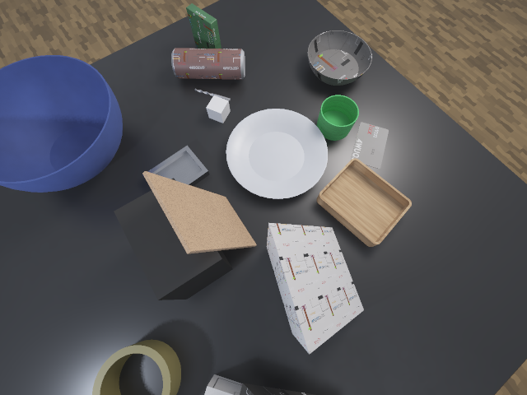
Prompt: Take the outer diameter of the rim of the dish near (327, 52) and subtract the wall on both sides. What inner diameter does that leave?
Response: approximately 12.1cm

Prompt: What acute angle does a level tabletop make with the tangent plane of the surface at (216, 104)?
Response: approximately 0°

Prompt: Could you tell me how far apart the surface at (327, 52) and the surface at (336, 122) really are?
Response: approximately 17.0cm

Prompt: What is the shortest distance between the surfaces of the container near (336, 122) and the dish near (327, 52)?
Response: approximately 4.2cm

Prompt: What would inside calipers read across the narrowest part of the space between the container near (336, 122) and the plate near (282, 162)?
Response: approximately 0.6cm

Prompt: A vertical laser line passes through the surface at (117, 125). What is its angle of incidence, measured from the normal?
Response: approximately 80°

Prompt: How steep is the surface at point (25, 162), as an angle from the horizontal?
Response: approximately 46°

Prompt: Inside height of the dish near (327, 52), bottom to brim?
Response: approximately 3.1cm

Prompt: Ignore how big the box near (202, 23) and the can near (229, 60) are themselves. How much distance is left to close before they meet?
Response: approximately 0.6cm

